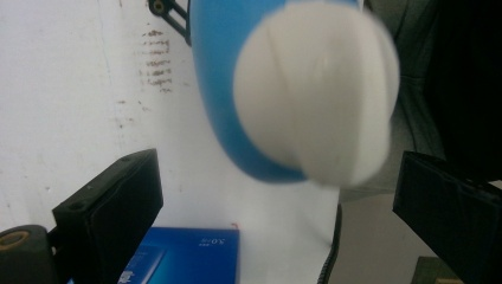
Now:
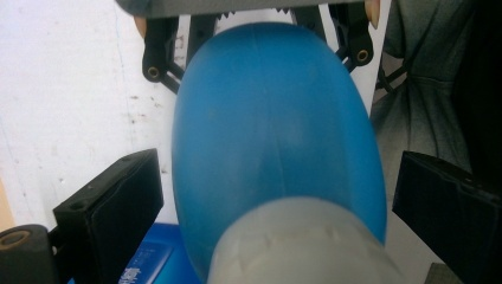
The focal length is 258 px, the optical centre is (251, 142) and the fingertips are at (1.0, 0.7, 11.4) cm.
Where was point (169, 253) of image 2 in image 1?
[162, 255]
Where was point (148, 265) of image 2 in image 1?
[141, 267]
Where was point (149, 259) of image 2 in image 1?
[142, 262]
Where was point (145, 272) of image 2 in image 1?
[138, 274]
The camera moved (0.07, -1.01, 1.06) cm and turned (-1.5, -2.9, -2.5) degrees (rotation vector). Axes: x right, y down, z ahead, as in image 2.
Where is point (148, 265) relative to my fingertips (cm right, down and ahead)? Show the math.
Same point in image 1: (141, 267)
Lens distortion: small
Corrected for the turn = (141, 267) rotated by (1.5, 2.9, 2.5) degrees = (152, 252)
Shift in y = 252 − 265 = -13 px
Pixels from centre = 252 − 142 = 110 px
Depth = (focal length × move down − pixels from centre × move ahead) ÷ shift = (258 × (-1.01) − 110 × 1.06) ÷ (-13) = (-260.58 − 116.6) ÷ (-13) = -377.18 ÷ (-13) = 29.0 cm
Right of the camera ≈ -11.7 cm
Down from the camera ≈ 14.1 cm
Offset = (right, down, depth) − fingertips = (-11.7, 14.1, 29.0) − (1.0, 0.7, 11.4) = (-12.7, 13.4, 17.6) cm
Between the fingers? no
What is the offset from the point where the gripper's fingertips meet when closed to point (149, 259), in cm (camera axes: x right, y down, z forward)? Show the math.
Same point in image 1: (142, 262)
Lens distortion: small
Corrected for the turn = (142, 262) rotated by (1.5, 2.9, 2.5) degrees = (153, 247)
Shift in y = 247 − 259 = -12 px
Pixels from centre = 247 − 142 = 105 px
Depth = (focal length × move down − pixels from centre × move ahead) ÷ shift = (258 × (-1.01) − 105 × 1.06) ÷ (-12) = (-260.58 − 111.3) ÷ (-12) = -371.88 ÷ (-12) = 31.0 cm
Right of the camera = (x − centre x) × depth ÷ focal length = (149 − 251) × 31.0 ÷ 258 = -12.3 cm
Down from the camera = (y − centre y) × depth ÷ focal length = (259 − 142) × 31.0 ÷ 258 = 14.1 cm
Offset = (right, down, depth) − fingertips = (-12.3, 14.1, 31.0) − (1.0, 0.7, 11.4) = (-13.3, 13.4, 19.6) cm
Between the fingers? no
